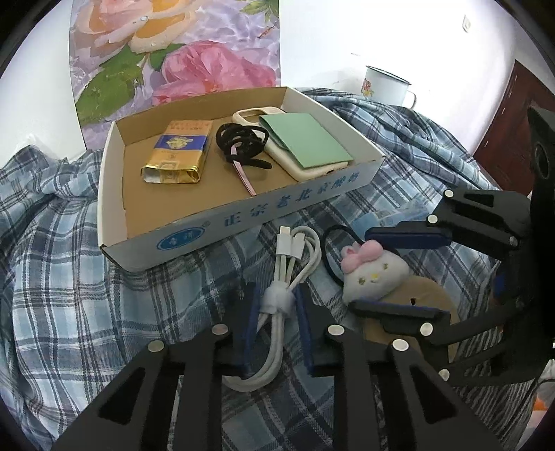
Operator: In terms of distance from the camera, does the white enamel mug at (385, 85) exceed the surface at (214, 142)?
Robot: Yes
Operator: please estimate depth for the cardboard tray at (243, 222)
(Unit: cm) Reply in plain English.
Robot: It's roughly 14.1 centimeters from the lens.
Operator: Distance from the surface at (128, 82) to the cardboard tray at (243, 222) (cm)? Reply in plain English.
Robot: About 24.0 centimeters, straight-line.
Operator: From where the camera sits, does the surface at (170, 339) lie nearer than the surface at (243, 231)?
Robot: Yes
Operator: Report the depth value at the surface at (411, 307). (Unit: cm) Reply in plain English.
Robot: Maybe 9.1 centimeters.
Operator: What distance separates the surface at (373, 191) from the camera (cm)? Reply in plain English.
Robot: It's 20.1 centimeters away.
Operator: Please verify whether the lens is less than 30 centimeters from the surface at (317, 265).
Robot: Yes
